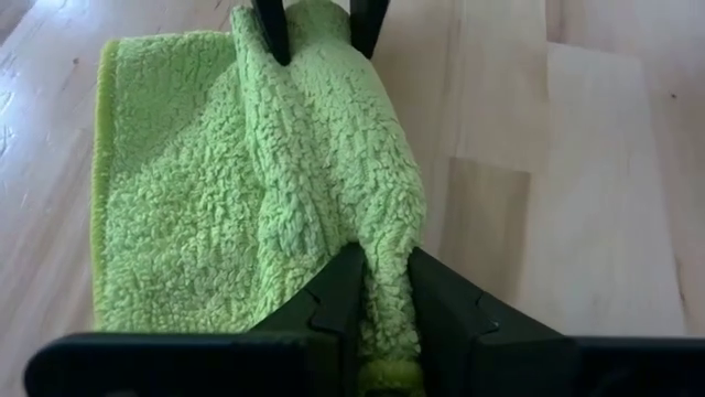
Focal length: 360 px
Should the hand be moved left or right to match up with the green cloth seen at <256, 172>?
Left.
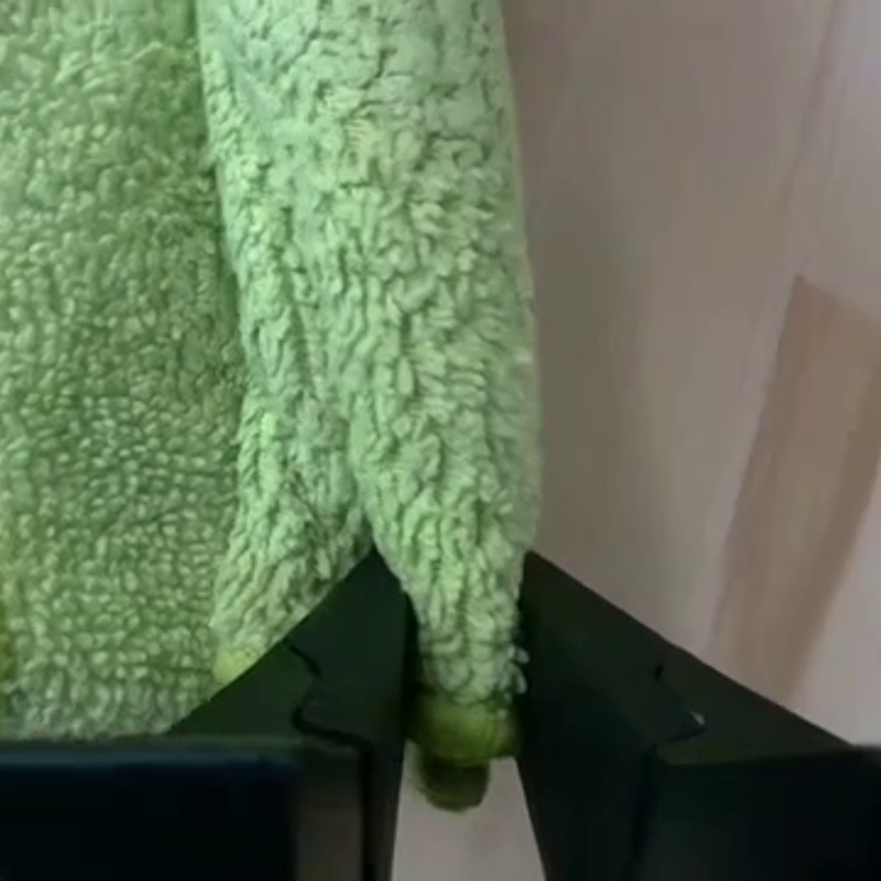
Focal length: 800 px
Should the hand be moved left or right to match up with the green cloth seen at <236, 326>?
Left.
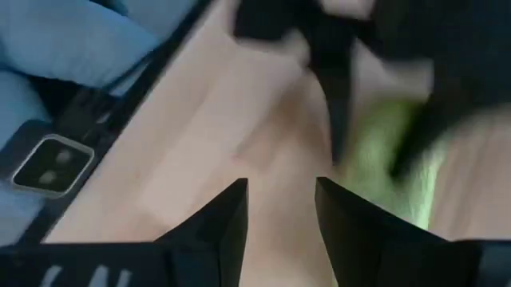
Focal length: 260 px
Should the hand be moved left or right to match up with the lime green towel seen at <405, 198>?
Right.
